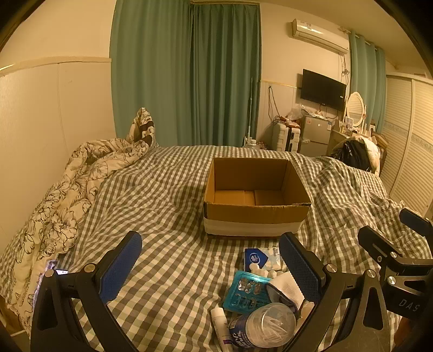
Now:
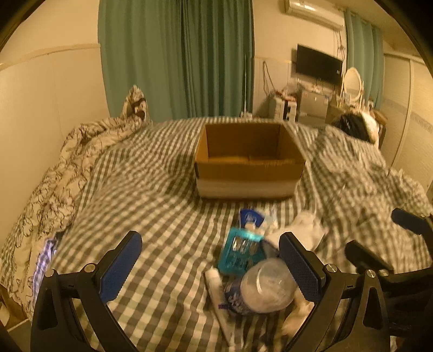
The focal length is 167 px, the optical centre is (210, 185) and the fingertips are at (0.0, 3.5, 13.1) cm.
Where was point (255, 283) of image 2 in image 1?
[259, 323]
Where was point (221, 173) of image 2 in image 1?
[229, 215]
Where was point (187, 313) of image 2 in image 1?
[196, 349]
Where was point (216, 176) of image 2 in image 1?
[224, 217]
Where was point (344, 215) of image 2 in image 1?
[344, 255]
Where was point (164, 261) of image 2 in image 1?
[174, 301]
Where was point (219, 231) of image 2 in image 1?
[224, 269]
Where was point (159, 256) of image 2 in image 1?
[169, 296]
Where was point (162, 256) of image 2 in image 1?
[172, 297]
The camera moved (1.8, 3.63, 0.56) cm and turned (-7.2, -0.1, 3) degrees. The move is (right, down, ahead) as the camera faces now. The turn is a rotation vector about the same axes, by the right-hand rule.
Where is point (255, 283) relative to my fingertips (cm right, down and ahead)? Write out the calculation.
In image 1: (259, 323)
Lens distortion: too large to triangulate
Estimated depth: about 14.6 cm
Right of the camera: about 4.7 cm
Down from the camera: about 10.2 cm
Offset = (right, down, depth) - fingertips = (4.7, 10.2, 14.6) - (0.0, 3.5, 13.1) = (4.7, 6.7, 1.5) cm
Between the fingers? no
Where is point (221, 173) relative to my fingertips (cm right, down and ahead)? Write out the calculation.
In image 1: (229, 215)
Lens distortion: small
Corrected for the turn = (229, 215) rotated by (7.2, 0.1, -3) degrees = (230, 193)
Shift in y = 193 - 173 = 20 px
Pixels from centre = 193 - 185 = 8 px
Depth = (focal length * move down - pixels from centre * move ahead) / shift = (167 * 3.63 - 8 * 0.56) / 20 = (606.21 - 4.48) / 20 = 601.73 / 20 = 30.1 cm
Right of the camera = (x - centre x) * depth / focal length = (221 - 210) * 30.1 / 167 = 2.0 cm
Down from the camera = (y - centre y) * depth / focal length = (173 - 185) * 30.1 / 167 = -2.2 cm
Offset = (right, down, depth) - fingertips = (2.0, -2.2, 30.1) - (0.0, 3.5, 13.1) = (2.0, -5.7, 17.0) cm
Between the fingers? no
